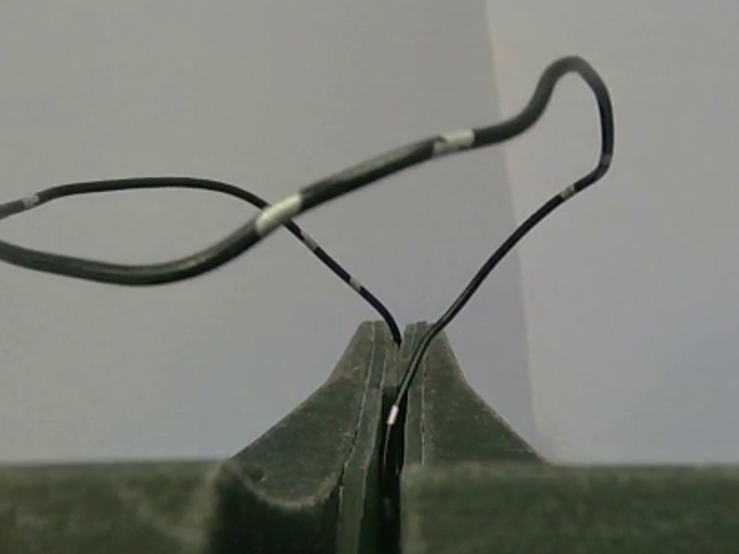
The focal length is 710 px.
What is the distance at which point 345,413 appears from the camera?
0.311 feet

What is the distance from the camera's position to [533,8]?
46.4 cm

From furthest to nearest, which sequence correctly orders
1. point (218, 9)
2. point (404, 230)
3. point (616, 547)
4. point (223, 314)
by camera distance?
point (404, 230) → point (223, 314) → point (218, 9) → point (616, 547)

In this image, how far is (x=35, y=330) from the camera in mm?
452

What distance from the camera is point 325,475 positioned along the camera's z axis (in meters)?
0.073

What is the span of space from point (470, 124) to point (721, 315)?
0.228 meters

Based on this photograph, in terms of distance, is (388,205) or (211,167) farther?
(388,205)

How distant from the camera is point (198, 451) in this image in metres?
0.548

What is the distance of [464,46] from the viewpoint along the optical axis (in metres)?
0.506

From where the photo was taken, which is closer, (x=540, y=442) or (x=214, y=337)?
(x=214, y=337)

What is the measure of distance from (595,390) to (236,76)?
0.383 m

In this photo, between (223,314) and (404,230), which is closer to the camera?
(223,314)

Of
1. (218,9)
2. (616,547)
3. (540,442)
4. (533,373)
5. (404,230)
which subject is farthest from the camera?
(540,442)

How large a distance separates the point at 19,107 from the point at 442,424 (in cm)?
39.6

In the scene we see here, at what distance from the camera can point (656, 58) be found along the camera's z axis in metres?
0.392

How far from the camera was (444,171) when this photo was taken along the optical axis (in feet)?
1.752

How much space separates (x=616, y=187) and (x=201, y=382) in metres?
0.320

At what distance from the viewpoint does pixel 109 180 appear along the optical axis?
1.432 ft

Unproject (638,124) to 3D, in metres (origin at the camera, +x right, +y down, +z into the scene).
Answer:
(0.164, -0.093, 0.417)

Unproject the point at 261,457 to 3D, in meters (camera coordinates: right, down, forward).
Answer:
(-0.012, 0.020, 0.081)

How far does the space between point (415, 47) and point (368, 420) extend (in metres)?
0.439

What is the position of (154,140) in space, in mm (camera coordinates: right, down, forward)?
(-129, -83, 441)
